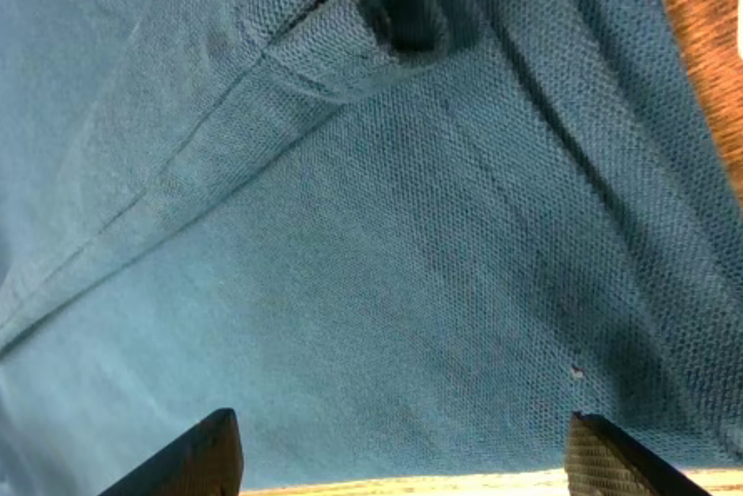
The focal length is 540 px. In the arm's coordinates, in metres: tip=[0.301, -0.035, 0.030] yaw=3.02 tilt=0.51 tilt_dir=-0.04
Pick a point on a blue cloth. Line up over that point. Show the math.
Blue cloth: pixel (308, 187)
Going straight down, the gripper lands at: (492, 331)
Error right in the picture ≈ -0.052 m
Error up in the picture ≈ 0.024 m
Picture right, in the arm's axes = (cos(yaw), sin(yaw)) = (cos(3.02), sin(3.02)) = (-0.993, 0.121)
Picture up, in the arm's axes = (-sin(yaw), cos(yaw)) = (-0.121, -0.993)
Move = error right · picture right + error up · picture up = -0.052 · (-0.993, 0.121) + 0.024 · (-0.121, -0.993) = (0.049, -0.030) m
Target = tip + move = (0.301, -0.035) + (0.049, -0.030) = (0.350, -0.065) m
Length of the move = √(0.049² + (-0.030)²) = 0.057 m
Lined up before moving (within 0.02 m)? 0.057 ≥ 0.02, so no
